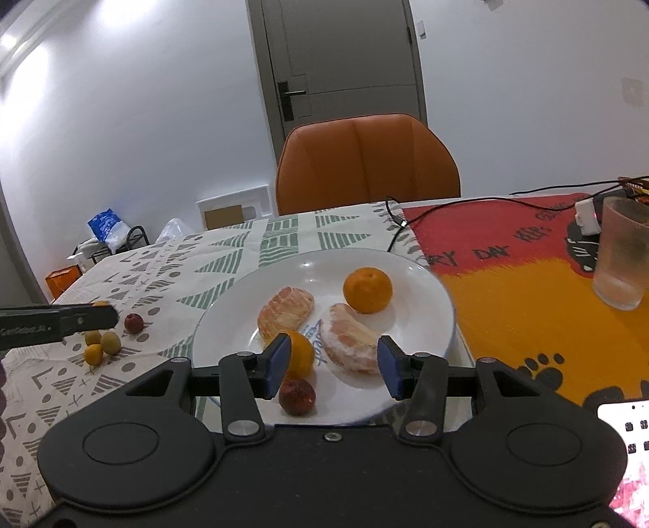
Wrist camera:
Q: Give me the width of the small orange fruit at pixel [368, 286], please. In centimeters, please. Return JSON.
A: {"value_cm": 4.2}
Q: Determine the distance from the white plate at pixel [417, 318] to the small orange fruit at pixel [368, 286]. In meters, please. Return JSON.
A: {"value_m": 0.050}
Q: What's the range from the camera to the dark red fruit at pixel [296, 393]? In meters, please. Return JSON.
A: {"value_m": 0.182}
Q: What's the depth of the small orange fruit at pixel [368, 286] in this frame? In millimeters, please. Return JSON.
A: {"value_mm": 256}
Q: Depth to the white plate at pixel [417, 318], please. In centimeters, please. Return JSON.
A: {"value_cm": 23.3}
